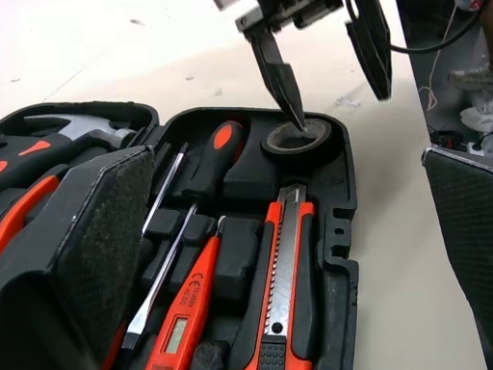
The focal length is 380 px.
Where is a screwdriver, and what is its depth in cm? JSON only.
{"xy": [168, 364], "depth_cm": 16.8}
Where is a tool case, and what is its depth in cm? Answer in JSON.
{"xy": [48, 314], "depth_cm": 5.8}
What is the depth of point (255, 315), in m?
0.185
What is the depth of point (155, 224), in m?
0.228
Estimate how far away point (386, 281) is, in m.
0.223
